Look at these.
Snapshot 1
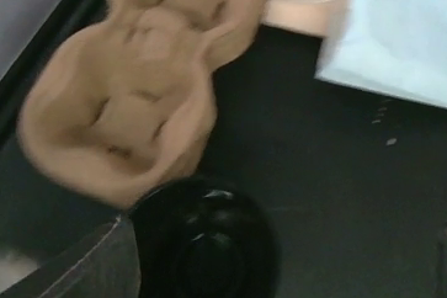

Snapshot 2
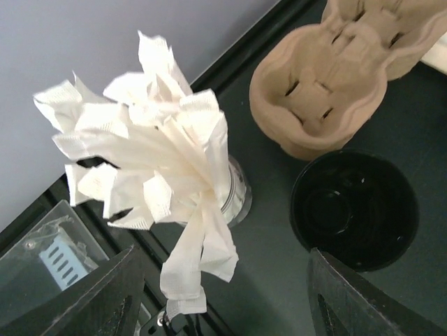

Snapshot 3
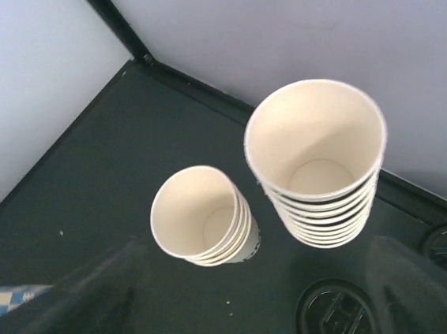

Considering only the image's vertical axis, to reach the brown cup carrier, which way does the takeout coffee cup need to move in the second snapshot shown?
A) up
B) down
A) up
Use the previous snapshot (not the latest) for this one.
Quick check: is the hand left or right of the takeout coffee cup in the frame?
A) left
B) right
A) left
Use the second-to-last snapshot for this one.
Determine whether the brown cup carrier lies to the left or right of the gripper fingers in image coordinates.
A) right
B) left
A) right
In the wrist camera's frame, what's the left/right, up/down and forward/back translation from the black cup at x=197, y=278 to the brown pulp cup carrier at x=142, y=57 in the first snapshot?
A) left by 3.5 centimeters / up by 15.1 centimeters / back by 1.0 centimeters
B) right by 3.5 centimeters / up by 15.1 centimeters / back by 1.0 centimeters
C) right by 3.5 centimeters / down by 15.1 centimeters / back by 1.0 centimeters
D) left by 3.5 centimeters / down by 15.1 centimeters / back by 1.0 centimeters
A) left by 3.5 centimeters / up by 15.1 centimeters / back by 1.0 centimeters
